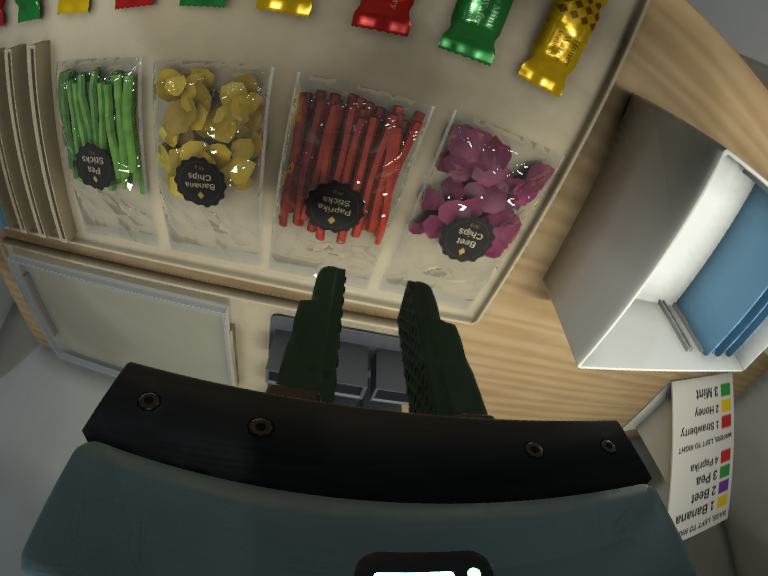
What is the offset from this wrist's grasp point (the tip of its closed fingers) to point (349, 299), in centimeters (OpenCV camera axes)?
(-2.6, 0.7, 17.3)

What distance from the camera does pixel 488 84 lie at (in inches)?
8.10

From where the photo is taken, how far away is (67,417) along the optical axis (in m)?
0.379

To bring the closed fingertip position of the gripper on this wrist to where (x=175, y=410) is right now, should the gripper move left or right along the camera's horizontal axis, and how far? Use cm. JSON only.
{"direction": "left", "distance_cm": 3.0}

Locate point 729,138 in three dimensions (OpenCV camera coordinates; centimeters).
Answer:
(31.3, -13.5, 20.8)

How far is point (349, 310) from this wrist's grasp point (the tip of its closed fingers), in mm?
205

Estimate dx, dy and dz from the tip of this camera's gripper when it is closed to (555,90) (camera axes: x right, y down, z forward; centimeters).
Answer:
(11.7, -13.2, 4.6)

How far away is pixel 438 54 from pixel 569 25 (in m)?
0.085

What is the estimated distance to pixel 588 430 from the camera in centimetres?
6.9

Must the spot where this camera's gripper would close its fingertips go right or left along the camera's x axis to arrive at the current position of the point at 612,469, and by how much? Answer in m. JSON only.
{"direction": "right", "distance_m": 0.052}

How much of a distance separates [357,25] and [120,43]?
0.556 feet

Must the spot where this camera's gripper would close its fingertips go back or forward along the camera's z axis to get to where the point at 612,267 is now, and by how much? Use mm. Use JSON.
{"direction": "forward", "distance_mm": 73}

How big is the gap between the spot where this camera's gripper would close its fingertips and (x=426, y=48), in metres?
0.157

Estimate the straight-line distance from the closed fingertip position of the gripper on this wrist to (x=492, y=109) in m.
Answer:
0.158

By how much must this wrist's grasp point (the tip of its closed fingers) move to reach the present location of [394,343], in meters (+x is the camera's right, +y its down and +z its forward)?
(0.016, 0.054, 0.222)

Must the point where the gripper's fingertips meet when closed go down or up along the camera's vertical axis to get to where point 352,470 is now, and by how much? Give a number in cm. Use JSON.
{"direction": "down", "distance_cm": 2.5}

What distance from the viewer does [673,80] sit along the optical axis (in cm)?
18.7

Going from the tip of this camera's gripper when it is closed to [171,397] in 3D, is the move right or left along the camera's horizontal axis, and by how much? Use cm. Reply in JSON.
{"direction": "left", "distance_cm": 3.2}

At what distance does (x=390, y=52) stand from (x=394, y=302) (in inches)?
8.38

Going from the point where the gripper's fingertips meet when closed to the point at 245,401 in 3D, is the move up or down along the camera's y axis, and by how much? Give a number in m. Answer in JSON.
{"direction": "down", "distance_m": 0.017}
